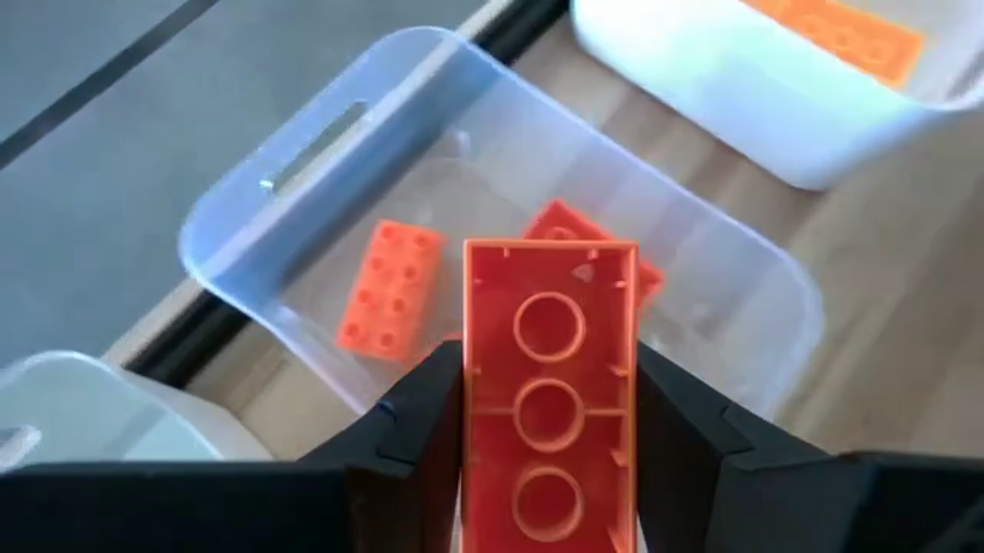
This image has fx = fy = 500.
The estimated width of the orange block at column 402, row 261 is 35 millimeters.
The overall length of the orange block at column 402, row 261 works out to 63 millimeters.
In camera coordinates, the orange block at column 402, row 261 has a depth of 230 millimeters.
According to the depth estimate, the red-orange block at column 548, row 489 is 87 millimeters from the camera.
